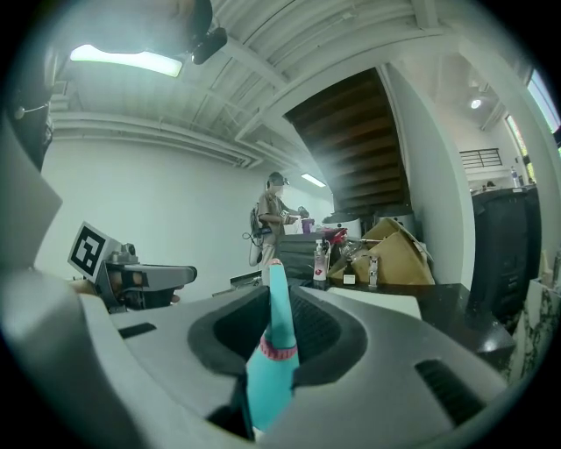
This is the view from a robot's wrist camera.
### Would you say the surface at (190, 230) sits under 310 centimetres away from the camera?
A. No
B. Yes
B. Yes

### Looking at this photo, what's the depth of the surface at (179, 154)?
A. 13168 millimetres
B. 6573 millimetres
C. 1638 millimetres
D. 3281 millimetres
C. 1638 millimetres

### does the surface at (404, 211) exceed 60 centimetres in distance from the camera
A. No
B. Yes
B. Yes

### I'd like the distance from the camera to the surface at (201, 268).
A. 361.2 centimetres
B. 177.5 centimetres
B. 177.5 centimetres

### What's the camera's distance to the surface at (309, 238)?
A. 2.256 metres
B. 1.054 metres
B. 1.054 metres

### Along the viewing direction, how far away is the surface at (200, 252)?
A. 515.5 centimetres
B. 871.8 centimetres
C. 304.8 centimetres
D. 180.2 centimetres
D. 180.2 centimetres

